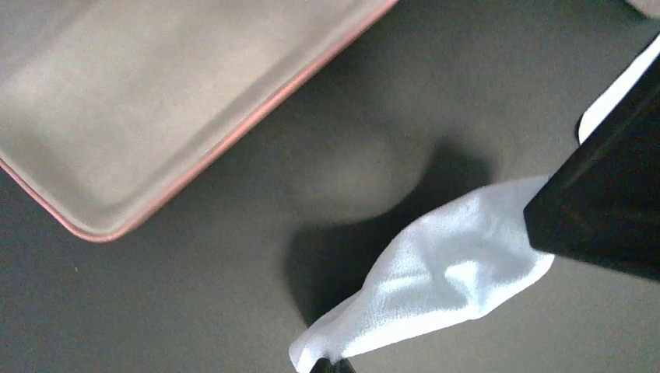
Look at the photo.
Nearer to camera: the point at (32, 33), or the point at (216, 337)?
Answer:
Closer: the point at (32, 33)
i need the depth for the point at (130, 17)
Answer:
Roughly 12.1 centimetres.
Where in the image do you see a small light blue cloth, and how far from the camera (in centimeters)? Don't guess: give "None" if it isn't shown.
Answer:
(436, 264), 12.5 centimetres
